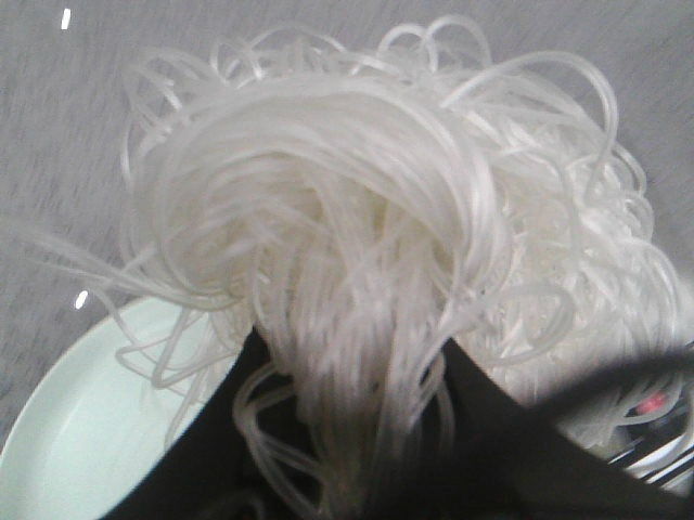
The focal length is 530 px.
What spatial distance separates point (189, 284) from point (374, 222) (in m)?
0.06

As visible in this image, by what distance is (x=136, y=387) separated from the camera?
0.26m

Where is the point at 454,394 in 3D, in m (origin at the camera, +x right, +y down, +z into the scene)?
(0.017, 0.025, 0.084)

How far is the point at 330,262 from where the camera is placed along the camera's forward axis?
0.11 m

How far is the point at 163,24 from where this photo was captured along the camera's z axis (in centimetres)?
34.0

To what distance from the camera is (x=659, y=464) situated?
278 mm

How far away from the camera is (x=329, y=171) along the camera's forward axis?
127 millimetres

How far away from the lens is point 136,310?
26.3 centimetres

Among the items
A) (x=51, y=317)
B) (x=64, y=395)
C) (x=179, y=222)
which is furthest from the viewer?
(x=51, y=317)

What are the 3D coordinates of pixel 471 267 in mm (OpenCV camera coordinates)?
(29, 7, 123)

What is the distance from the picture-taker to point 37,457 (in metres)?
0.24

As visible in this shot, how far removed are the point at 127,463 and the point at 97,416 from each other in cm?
2.6

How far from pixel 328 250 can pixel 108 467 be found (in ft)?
0.64

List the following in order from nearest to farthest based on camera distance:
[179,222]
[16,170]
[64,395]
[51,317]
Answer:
[179,222]
[64,395]
[51,317]
[16,170]

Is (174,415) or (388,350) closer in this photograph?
(388,350)

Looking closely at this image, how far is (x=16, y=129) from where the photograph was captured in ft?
0.98

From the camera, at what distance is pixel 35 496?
0.23 meters

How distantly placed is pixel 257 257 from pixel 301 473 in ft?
0.20

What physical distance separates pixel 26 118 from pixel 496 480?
12.78 inches

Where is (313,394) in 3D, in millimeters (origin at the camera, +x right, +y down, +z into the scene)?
(-6, 27, 89)

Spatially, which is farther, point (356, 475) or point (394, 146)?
point (394, 146)

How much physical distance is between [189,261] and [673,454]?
0.28 metres

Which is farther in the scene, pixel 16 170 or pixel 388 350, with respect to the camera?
pixel 16 170
